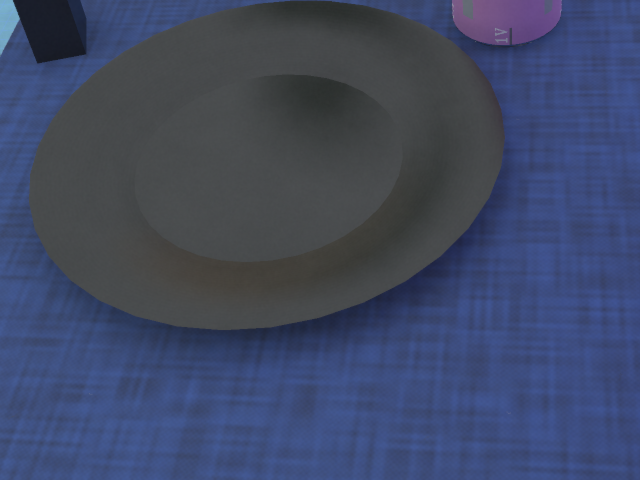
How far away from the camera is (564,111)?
630mm

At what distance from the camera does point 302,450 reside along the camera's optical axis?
0.500 meters

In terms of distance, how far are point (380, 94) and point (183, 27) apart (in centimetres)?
13.8

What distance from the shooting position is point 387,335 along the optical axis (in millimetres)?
538

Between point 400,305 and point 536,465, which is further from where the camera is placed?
point 400,305

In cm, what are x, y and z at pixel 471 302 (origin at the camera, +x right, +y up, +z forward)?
(7.4, -3.0, 54.5)

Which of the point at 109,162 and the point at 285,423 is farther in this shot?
the point at 109,162

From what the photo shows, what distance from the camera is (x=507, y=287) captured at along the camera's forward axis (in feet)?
1.800

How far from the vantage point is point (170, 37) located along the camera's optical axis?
2.283 feet

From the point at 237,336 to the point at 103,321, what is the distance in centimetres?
7.2

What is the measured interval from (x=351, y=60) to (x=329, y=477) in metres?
0.279

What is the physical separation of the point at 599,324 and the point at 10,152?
35.7 centimetres

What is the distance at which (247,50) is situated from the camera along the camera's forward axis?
0.688 metres

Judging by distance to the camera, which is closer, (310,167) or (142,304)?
(142,304)

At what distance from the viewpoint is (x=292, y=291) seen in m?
0.547

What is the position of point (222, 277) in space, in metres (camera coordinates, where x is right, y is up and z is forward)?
(-0.049, -0.019, 0.565)

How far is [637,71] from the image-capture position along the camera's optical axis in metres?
0.645

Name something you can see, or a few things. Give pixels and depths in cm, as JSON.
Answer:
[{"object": "plate", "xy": [266, 165], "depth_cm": 62.4}]
